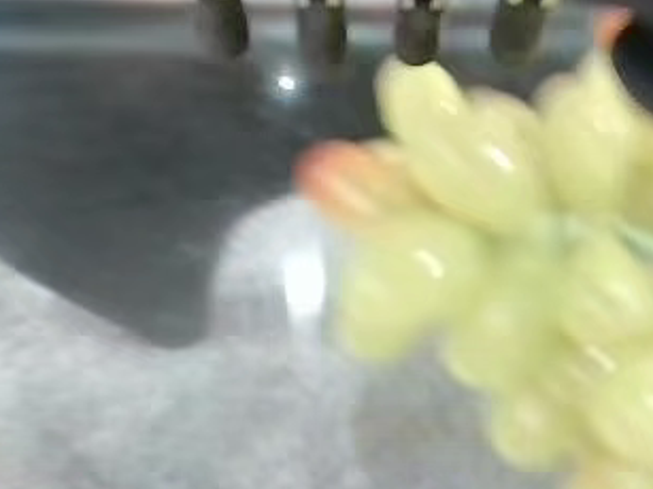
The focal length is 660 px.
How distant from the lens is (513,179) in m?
0.141

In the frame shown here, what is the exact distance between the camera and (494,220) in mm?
142

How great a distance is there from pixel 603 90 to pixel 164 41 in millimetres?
162

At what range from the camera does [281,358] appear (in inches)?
9.03

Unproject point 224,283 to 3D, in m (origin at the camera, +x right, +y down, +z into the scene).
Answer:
(-0.036, 0.014, 0.239)

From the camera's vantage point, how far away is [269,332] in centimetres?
23.7

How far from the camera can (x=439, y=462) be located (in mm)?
235

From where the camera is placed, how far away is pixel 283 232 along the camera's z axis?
215 mm

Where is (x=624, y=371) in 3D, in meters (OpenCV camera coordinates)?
(0.057, 0.024, 0.125)

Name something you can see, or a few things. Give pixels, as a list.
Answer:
- grapes (526, 273)

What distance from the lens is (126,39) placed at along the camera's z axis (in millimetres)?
245

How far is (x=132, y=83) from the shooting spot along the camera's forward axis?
250 mm
